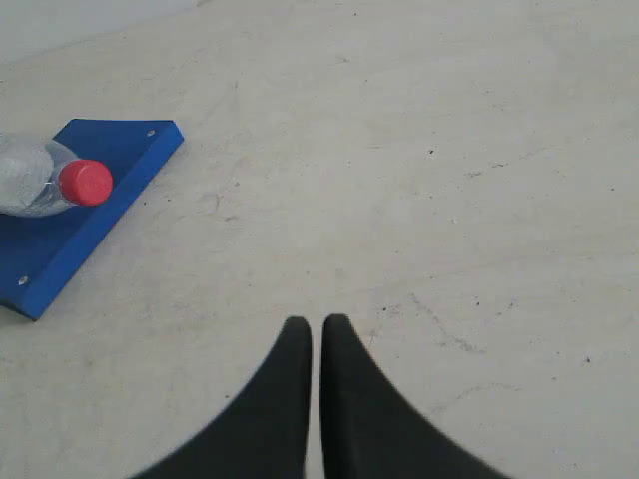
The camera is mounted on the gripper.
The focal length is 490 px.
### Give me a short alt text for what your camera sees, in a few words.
Clear, red-capped bottle on a blue tray-like object

### Relative to the camera, is the point at column 279, row 79 nearer than the bottle at pixel column 60, row 182?
No.

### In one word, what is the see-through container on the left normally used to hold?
Liquid

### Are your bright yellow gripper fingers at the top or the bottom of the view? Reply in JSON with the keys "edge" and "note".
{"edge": "bottom", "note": "The gripper fingers are black, not bright yellow."}

